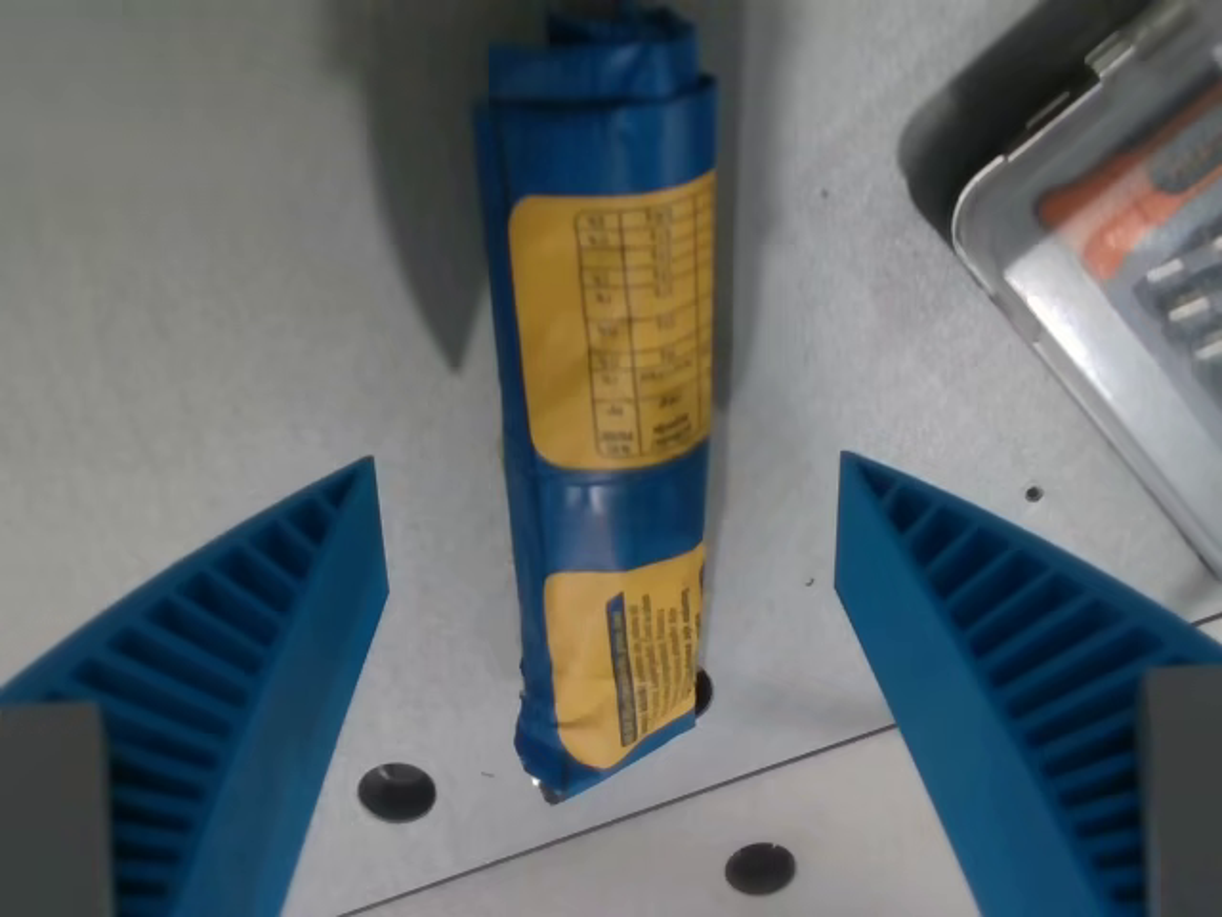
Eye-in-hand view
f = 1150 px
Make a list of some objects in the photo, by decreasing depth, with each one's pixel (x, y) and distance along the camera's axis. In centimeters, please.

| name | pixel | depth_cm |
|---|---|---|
| clear plastic case | [1098, 235] | 19.9 |
| blue plastic package | [596, 146] | 17.7 |

